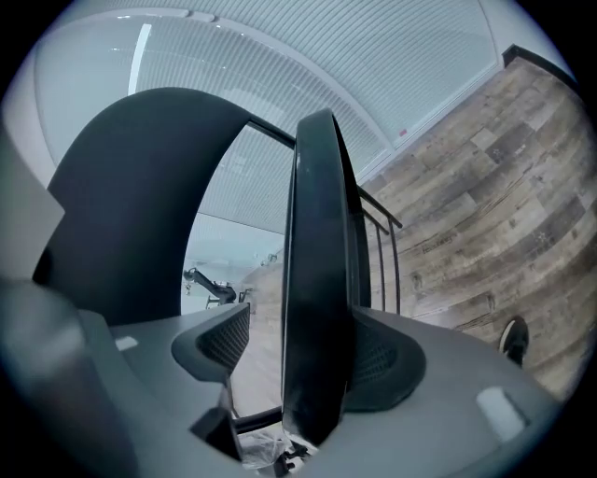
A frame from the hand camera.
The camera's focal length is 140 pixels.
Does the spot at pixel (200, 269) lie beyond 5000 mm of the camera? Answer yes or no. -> No.
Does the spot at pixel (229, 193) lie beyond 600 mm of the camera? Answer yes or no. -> Yes.
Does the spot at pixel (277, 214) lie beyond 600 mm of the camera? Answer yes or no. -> Yes.
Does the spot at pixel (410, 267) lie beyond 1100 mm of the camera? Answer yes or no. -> No.
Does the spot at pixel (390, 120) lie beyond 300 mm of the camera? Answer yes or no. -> Yes.
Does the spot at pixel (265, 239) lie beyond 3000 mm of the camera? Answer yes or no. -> No.
